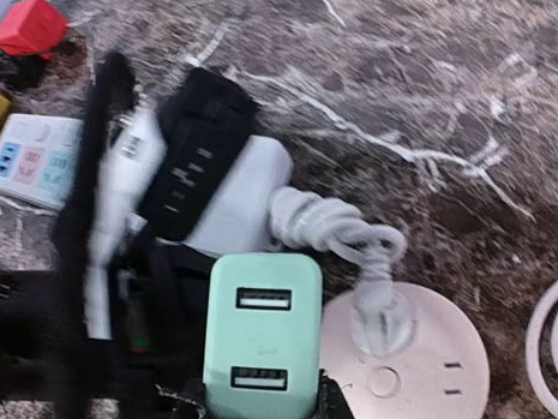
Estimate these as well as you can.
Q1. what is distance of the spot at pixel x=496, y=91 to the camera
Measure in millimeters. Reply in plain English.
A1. The spot at pixel x=496, y=91 appears at a camera distance of 241 mm.

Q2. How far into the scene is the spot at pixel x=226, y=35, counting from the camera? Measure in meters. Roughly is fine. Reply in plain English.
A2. In camera coordinates, the spot at pixel x=226, y=35 has a depth of 0.33 m.

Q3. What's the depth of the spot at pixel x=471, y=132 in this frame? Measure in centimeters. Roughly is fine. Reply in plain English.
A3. The camera sees the spot at pixel x=471, y=132 at a depth of 24 cm.

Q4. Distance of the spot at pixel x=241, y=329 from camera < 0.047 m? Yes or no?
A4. no

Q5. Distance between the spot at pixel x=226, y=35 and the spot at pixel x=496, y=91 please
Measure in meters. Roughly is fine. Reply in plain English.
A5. Going straight from the spot at pixel x=226, y=35 to the spot at pixel x=496, y=91 covers 0.22 m.

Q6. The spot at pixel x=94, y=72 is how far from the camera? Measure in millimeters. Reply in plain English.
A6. The distance between the lens and the spot at pixel x=94, y=72 is 371 mm.

